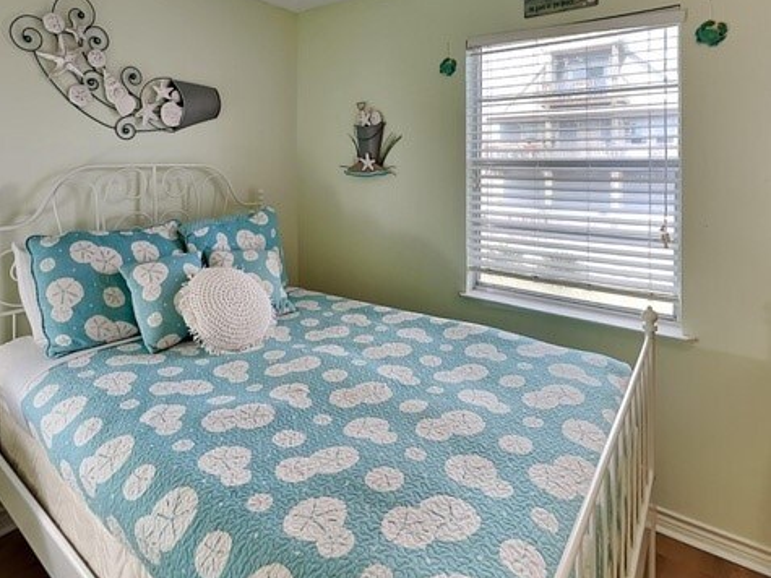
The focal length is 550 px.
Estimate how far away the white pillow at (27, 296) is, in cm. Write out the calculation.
Edges: (17, 242), (38, 345)
Real span ~ 36.8 cm
Apparent span = sqrt((38 - 17)**2 + (345 - 242)**2) = 105 px
Distance from the camera = focal length * real span / apparent span = 550 * 36.8 / 105 = 192.8 cm
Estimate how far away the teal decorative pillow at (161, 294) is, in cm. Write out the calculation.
Edges: (160, 257), (160, 351)
Real span ~ 33.1 cm
Apparent span = 351 - 257 = 94 px
Distance from the camera = focal length * real span / apparent span = 550 * 33.1 / 94 = 193.7 cm
